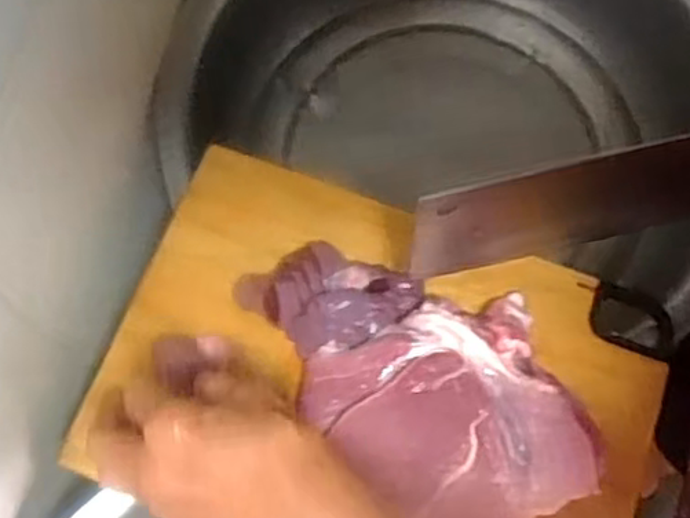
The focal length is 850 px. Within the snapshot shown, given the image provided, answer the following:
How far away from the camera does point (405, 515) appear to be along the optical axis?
473mm

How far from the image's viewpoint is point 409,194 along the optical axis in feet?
2.33

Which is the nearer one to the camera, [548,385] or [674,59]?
[548,385]

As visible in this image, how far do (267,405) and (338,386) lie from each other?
94mm

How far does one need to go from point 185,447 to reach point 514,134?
0.45 metres

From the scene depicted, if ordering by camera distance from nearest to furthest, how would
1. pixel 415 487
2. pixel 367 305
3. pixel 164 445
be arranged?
pixel 164 445, pixel 415 487, pixel 367 305

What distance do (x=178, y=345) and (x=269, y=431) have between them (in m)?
0.14

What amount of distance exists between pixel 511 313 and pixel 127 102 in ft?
0.95

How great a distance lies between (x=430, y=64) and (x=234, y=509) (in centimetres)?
47.9

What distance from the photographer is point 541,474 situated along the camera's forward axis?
0.48m

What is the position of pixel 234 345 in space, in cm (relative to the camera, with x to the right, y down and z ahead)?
(-6.8, 5.3, 52.8)

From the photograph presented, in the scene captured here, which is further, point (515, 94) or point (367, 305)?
point (515, 94)

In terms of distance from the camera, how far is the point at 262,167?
0.58m

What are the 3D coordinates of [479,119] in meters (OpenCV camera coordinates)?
(0.117, -0.122, 0.740)

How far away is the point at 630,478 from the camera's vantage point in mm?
516

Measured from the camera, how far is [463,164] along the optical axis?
28.32 inches

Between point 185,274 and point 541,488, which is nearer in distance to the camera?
point 541,488

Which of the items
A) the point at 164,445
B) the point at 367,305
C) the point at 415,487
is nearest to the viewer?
the point at 164,445

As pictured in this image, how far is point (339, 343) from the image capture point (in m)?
0.52

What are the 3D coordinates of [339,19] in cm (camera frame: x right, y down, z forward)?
(-0.5, -20.9, 73.5)

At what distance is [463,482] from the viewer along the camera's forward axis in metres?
0.47

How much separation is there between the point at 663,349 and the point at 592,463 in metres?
0.12

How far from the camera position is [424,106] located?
0.74 m
